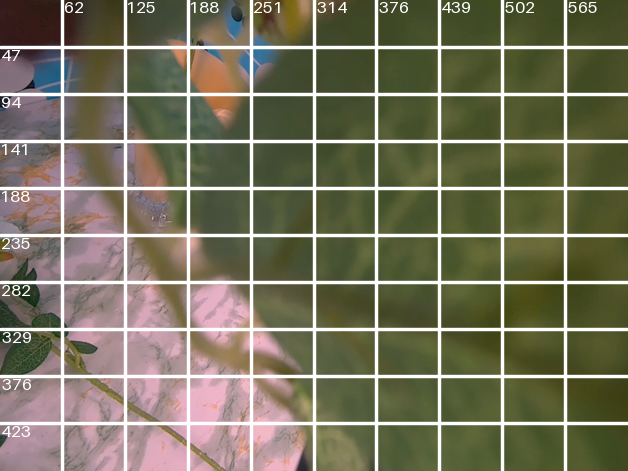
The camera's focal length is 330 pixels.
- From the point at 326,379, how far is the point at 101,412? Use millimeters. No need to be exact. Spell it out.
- four hundred six millimetres
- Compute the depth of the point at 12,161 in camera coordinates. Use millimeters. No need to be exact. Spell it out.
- four hundred seventy-four millimetres
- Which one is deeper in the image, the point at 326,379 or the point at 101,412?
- the point at 101,412
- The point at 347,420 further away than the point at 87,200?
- no
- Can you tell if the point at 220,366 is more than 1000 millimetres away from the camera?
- no
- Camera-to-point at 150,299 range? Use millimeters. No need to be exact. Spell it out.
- four hundred sixty-eight millimetres
